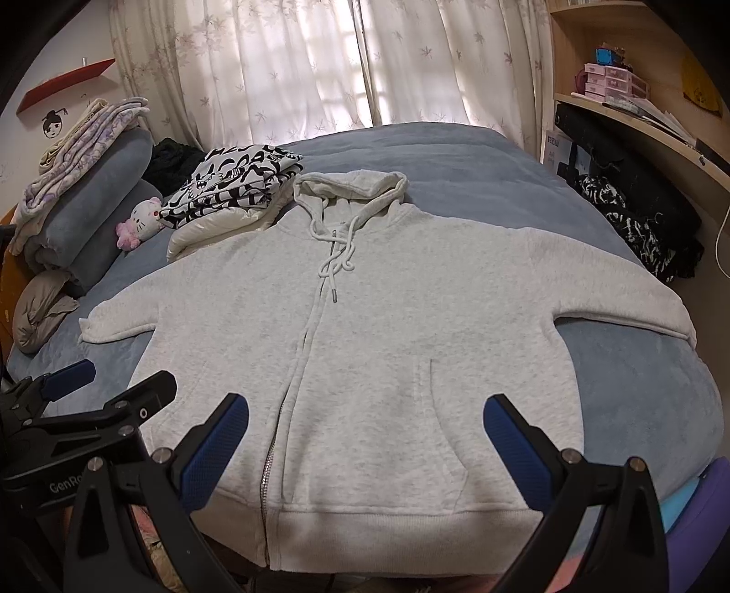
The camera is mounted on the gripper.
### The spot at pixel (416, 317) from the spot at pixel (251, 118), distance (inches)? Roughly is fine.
approximately 58 inches

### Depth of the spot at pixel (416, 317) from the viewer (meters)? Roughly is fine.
approximately 0.33 meters

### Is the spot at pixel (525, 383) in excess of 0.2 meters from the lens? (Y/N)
Y

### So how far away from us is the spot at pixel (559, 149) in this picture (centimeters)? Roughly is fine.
approximately 90 centimeters

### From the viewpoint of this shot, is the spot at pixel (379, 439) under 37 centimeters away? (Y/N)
Y

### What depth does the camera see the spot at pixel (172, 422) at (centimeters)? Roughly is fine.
approximately 23 centimeters

